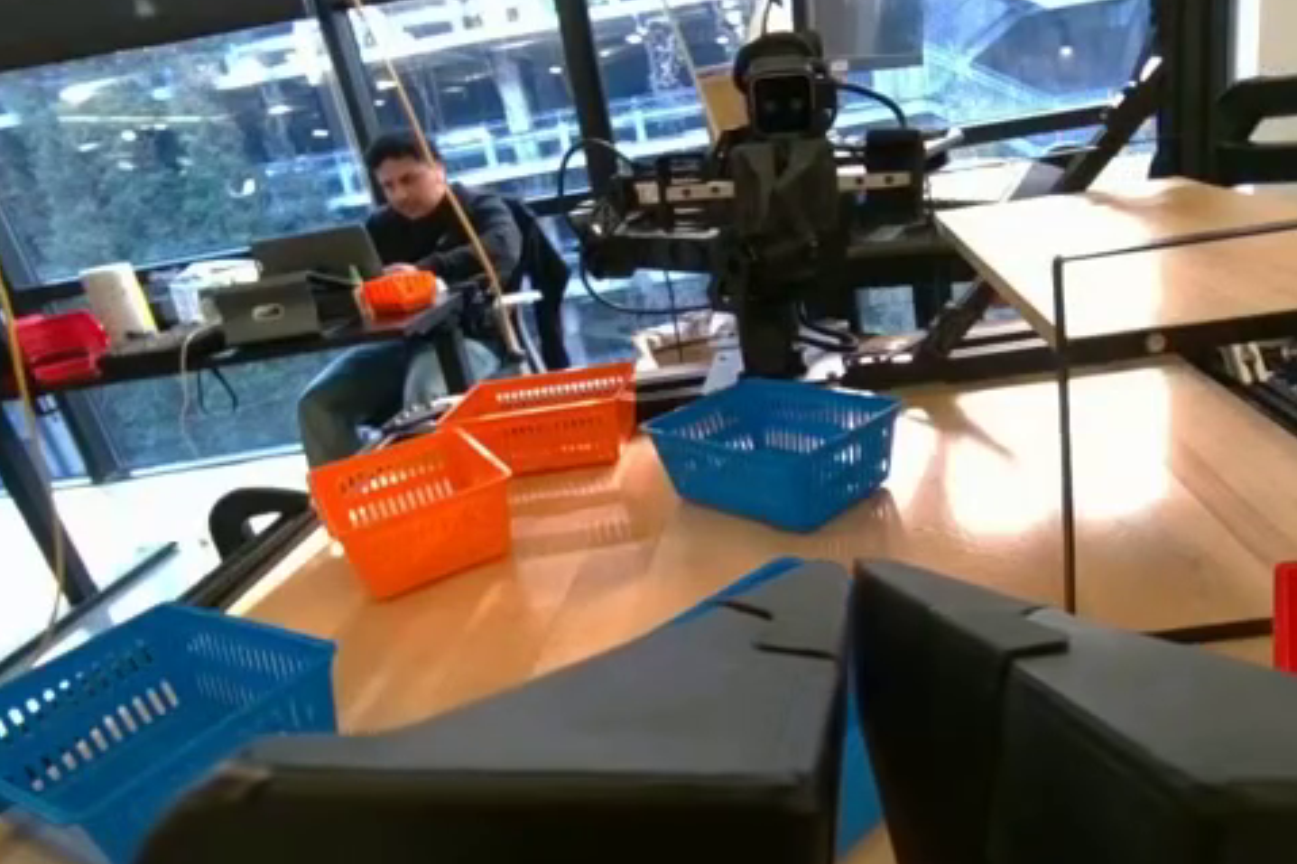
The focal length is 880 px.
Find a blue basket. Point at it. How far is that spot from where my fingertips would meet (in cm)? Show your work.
Where the fingertips would meet: at (849, 609), depth ≈ 11.0 cm
Blue basket: at (751, 467), depth ≈ 57.1 cm
Ahead = object depth − fingertip depth = 57.1 − 11.0 = 46.1 cm
Right of the fingertips ≈ -2.1 cm
Down from the fingertips ≈ -1.2 cm
Straight-line distance = √(ahead² + right² + down²) = √(46.1² + (-2.1)² + (-1.2)²) = 46.2 cm
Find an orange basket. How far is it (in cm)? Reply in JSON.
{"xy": [553, 421], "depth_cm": 74.0}
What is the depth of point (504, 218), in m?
3.145
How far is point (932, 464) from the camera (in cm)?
62.3
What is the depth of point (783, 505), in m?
0.557
